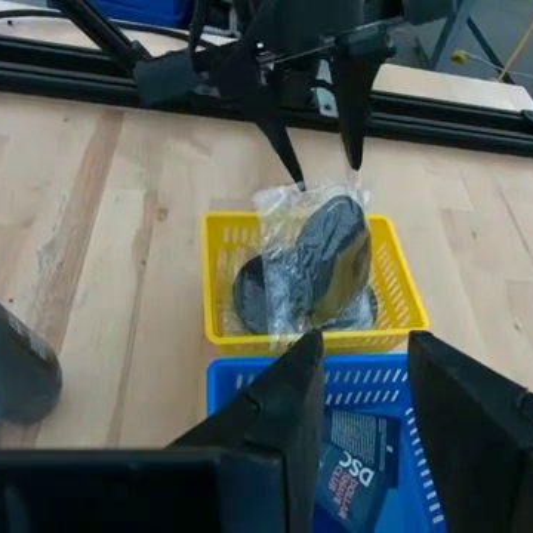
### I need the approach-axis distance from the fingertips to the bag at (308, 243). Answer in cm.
19

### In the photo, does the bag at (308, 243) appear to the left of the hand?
Yes

